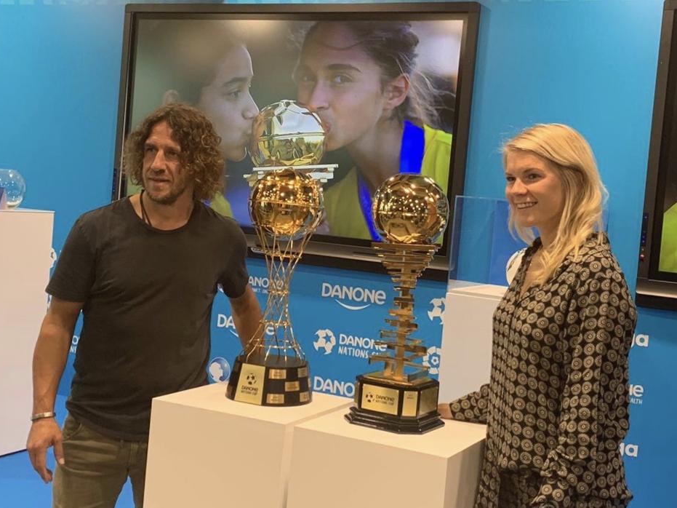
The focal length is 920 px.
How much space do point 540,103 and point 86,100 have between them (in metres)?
2.90

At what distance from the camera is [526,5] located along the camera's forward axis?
14.7 feet

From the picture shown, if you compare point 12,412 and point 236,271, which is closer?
point 236,271

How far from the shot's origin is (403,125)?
4.68 metres

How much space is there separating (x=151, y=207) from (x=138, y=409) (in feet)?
1.65

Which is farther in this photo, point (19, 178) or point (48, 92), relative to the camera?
point (48, 92)

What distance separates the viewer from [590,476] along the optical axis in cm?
166

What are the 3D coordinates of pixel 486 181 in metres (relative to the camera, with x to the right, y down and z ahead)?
(0.74, -0.36, 4.58)

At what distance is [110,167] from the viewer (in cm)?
574

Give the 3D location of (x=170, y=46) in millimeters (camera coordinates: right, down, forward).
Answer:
(-976, -1207, 5392)

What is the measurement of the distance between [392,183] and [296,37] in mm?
3198

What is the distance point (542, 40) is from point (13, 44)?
3.52 metres

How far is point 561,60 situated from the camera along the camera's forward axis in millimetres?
4398

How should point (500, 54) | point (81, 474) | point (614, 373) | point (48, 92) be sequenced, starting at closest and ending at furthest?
point (614, 373) → point (81, 474) → point (500, 54) → point (48, 92)

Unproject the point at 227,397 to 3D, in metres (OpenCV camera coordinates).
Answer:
(-0.24, 0.31, 2.01)

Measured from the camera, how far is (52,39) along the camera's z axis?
19.5 ft

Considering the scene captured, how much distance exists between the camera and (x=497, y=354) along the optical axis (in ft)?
6.19

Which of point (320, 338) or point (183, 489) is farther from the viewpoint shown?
point (320, 338)

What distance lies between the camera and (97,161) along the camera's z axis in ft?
19.0

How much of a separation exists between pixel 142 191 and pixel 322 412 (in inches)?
31.2

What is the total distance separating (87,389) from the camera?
2.33m

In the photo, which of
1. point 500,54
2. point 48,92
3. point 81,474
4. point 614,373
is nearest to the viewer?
point 614,373

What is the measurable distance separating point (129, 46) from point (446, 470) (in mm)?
4422
